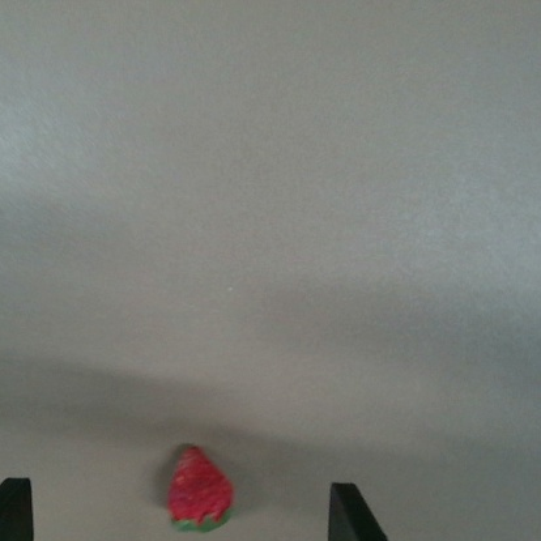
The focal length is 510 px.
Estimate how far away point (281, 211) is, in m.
0.225
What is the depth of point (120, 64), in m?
0.219
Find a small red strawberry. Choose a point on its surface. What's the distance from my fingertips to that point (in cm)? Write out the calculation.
Where the fingertips would meet: pixel (181, 510), depth ≈ 16.4 cm
Small red strawberry: pixel (199, 488), depth ≈ 22.8 cm
Forward = object depth − fingertip depth = 22.8 − 16.4 = 6.4 cm
Right of the fingertips ≈ 0.4 cm
Down from the fingertips ≈ 1.4 cm
Distance = √(forward² + right² + down²) = √(6.4² + 0.4² + 1.4²) = 6.6 cm
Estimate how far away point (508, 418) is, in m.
0.234
